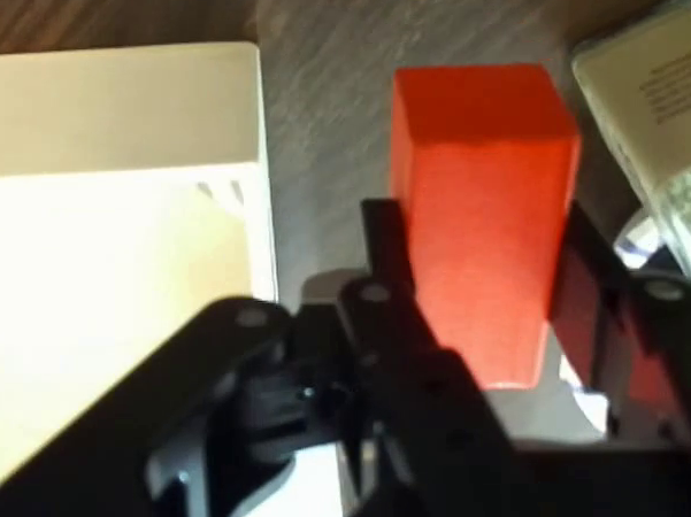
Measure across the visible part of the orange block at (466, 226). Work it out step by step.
True span ~ 2.8 cm
Edge pixels: (406, 226), (565, 226)
Apparent span = 565 - 406 = 159 px
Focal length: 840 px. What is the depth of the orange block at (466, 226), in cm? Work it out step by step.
Depth = focal length * true span / apparent span = 840 * 2.8 / 159 = 14.8 cm
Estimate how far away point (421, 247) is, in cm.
15.1
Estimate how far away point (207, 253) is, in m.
0.298
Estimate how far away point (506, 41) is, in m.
0.259
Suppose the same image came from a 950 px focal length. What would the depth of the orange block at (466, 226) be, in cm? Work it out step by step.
Depth = focal length * true span / apparent span = 950 * 2.8 / 159 = 16.7 cm
